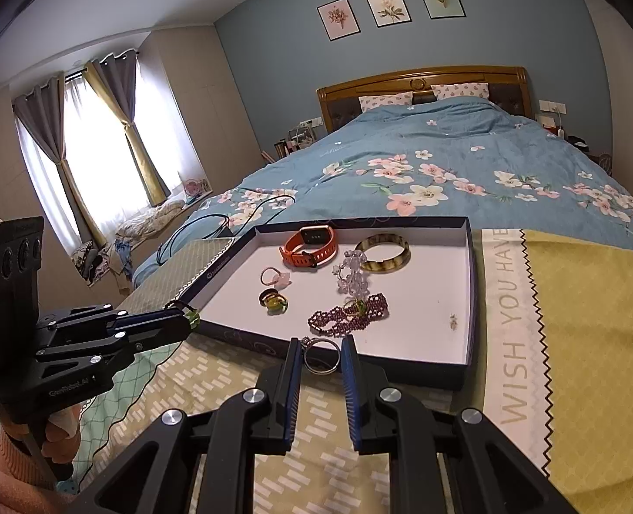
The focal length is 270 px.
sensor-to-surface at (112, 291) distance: 161.4 cm
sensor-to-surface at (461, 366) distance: 12.7 cm
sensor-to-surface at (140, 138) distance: 197.1 cm
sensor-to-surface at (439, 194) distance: 53.6 cm
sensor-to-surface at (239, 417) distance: 6.5 cm
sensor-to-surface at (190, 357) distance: 24.4 cm
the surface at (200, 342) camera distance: 25.8 cm
